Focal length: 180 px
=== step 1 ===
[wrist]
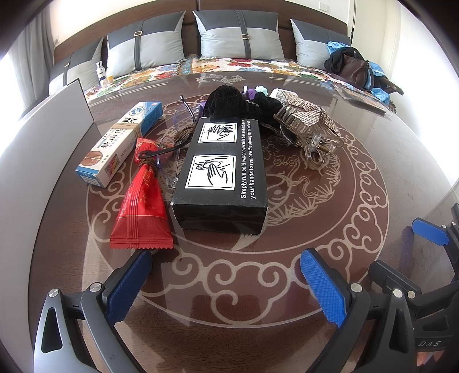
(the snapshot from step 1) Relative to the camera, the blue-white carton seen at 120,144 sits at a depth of 15.7 centimetres.
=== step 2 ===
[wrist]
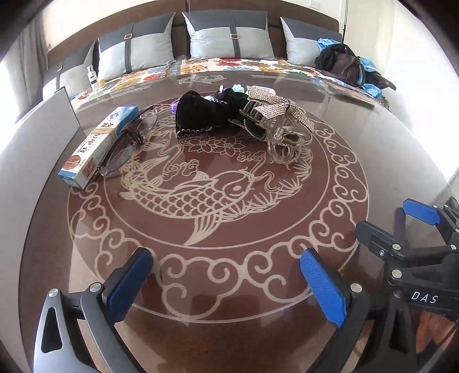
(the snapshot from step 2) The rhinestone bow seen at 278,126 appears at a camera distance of 14.2 centimetres.
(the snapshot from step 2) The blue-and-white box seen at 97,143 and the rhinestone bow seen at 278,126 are 19.7 centimetres apart.
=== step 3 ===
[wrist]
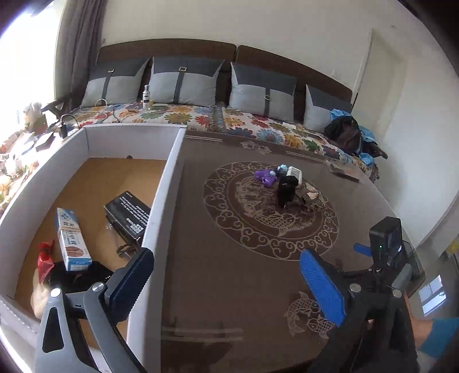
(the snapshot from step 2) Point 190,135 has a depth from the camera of 19.5 centimetres.
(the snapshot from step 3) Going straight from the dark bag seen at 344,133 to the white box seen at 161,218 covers 154.4 centimetres.
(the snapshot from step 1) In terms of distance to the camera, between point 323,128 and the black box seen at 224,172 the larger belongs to point 323,128.
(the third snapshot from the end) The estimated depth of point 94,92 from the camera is 65.8 centimetres.
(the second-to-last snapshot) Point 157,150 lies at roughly 18.0 centimetres from the camera.
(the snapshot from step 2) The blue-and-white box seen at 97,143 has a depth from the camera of 16.0 centimetres.
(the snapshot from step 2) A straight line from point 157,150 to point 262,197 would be 12.3 centimetres long.
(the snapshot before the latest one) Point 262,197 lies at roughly 14.3 centimetres from the camera.
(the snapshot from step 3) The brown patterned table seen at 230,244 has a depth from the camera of 30.4 centimetres.
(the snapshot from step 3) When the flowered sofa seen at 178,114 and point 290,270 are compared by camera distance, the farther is the flowered sofa seen at 178,114.
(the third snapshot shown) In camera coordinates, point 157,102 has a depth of 110.9 centimetres.
